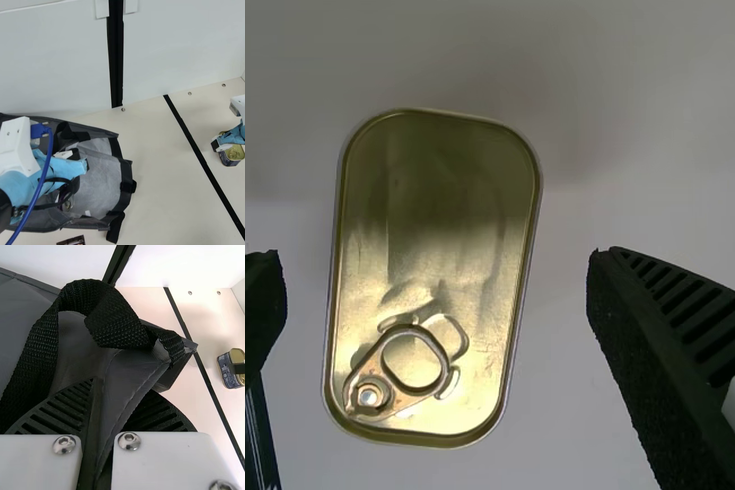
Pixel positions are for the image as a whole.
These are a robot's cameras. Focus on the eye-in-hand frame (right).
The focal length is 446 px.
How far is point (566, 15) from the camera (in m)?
0.162
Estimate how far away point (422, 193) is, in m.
0.124
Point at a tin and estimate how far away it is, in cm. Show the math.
Position in the image: (435, 200)
Edges: (413, 445), (446, 112)
Size in the image = sqrt((446 - 413)**2 + (445 - 112)**2) = 335 px
Physical size ~ 10.1 cm
Distance = focal length * physical size / size in the image = 446 * 10.1 / 335 = 13.4 cm
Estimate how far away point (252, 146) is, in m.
0.163
